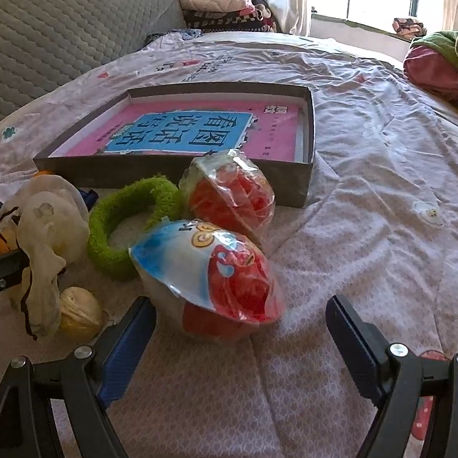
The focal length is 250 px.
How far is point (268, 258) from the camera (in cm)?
15.3
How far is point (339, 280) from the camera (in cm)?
14.2
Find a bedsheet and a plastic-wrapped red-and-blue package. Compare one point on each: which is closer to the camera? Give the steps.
Bedsheet: pixel (389, 174), depth: about 21.8 cm
Plastic-wrapped red-and-blue package: pixel (212, 276), depth: about 9.2 cm
Depths: 9.2 < 21.8
Closer to the camera: plastic-wrapped red-and-blue package
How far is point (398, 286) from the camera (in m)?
0.136
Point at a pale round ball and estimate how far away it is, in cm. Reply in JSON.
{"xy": [80, 314], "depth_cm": 11.0}
